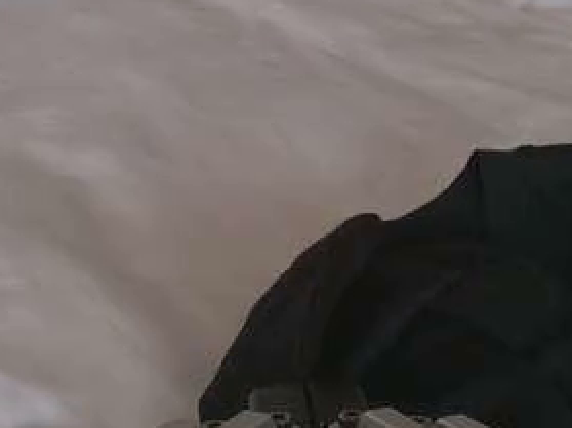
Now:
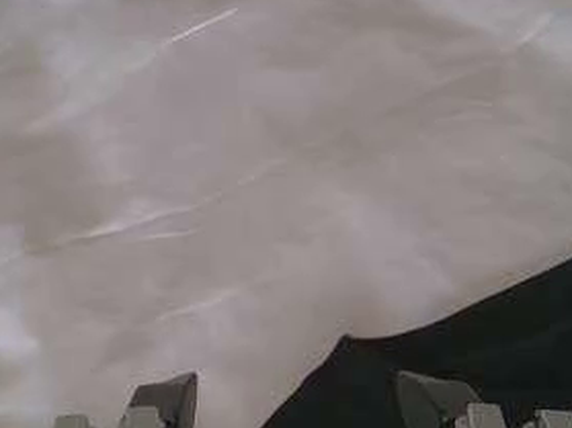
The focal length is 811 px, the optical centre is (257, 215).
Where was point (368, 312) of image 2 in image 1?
[143, 124]
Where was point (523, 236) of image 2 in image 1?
[244, 100]
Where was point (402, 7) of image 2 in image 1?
out of view
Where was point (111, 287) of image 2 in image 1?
out of view
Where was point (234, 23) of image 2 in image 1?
out of view
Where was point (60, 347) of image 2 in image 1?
out of view
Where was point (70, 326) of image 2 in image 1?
out of view
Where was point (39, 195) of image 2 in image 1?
out of view
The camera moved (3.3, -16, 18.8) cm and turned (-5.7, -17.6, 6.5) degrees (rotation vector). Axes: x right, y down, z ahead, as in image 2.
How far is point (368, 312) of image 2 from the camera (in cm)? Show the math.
In image 1: (143, 124)
Lens distortion: small
Without the rotation = (143, 124) rotated by (5.7, 17.6, -6.5) degrees = (379, 40)
Parallax in y = 40 − 312 = -272 px
Pixels from centre = 40 − 215 = -175 px
Depth = (focal length × move down − pixels from centre × move ahead) / parallax = (811 × (-16) − (-175) × 18.8) / (-272) = (-12976 − (-3290)) / (-272) = -9686 / (-272) = 35.6 cm
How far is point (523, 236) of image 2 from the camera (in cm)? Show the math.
In image 1: (244, 100)
Lens distortion: small
Without the rotation = (244, 100) rotated by (5.7, 17.6, -6.5) degrees = (483, -3)
Parallax in y = -3 − 236 = -239 px
Pixels from centre = -3 − 215 = -218 px
Depth = (focal length × move down − pixels from centre × move ahead) / parallax = (811 × (-16) − (-218) × 18.8) / (-239) = (-12976 − (-4098.4)) / (-239) = -8877.6 / (-239) = 37.1 cm
